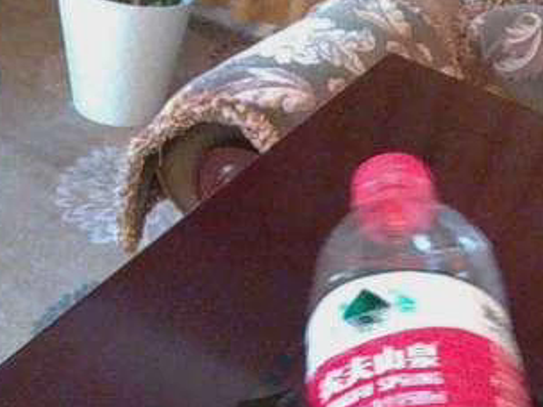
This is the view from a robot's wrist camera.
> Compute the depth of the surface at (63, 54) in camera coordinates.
2.19m
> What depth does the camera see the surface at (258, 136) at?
0.87m
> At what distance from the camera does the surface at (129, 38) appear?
1.78m
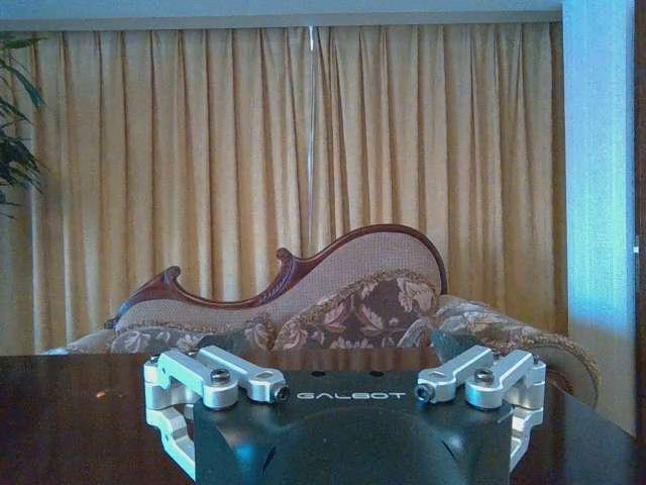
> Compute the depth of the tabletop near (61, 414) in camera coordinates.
0.53m
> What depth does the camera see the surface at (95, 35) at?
2.44m
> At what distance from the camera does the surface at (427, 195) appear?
2.51m
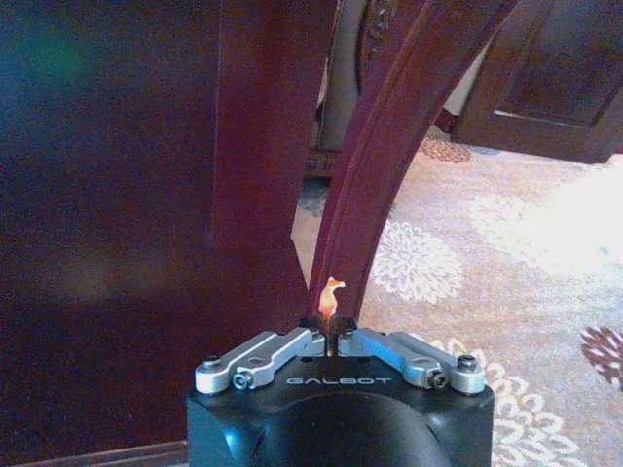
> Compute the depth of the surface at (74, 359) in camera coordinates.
0.61m
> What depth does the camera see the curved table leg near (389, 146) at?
0.37m
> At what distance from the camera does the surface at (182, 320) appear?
0.70m
